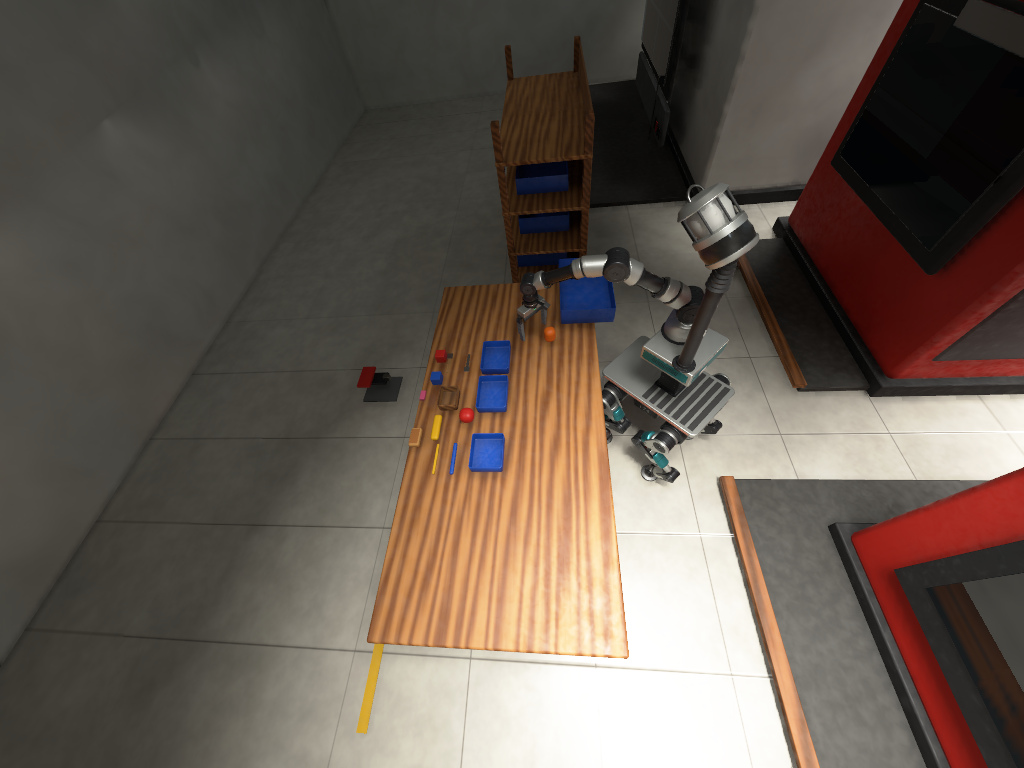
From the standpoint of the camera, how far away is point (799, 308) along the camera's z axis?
276.6cm

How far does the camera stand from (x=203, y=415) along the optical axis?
289.4 cm

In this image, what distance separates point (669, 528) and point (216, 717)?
2.447 meters

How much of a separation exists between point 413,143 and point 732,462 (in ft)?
18.311

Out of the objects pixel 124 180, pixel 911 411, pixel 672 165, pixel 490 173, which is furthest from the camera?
pixel 490 173

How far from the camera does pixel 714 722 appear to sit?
160.9 centimetres

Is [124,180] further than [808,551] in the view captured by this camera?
Yes

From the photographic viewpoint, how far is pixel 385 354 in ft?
9.979

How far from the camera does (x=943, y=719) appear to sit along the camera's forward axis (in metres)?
1.398

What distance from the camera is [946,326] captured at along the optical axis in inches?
76.27

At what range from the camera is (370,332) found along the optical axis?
3.206 metres

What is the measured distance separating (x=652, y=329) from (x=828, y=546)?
166.2 centimetres

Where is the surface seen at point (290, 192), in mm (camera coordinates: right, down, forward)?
(-2601, -2248, 4409)

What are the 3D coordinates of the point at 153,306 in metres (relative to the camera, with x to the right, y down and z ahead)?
(-2.745, -0.593, 2.875)

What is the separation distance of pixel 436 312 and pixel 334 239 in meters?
1.806

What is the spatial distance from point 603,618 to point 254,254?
4467 mm

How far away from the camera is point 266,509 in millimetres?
2395

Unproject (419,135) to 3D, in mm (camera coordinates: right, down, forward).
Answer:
(-1328, -3569, 5393)

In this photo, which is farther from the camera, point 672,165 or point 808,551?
point 672,165

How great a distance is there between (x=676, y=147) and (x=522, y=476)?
14.241 feet

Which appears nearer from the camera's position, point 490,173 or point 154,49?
point 154,49

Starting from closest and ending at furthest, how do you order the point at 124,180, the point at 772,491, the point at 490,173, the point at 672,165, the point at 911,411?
the point at 772,491 < the point at 911,411 < the point at 124,180 < the point at 672,165 < the point at 490,173

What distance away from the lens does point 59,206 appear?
234.2 centimetres
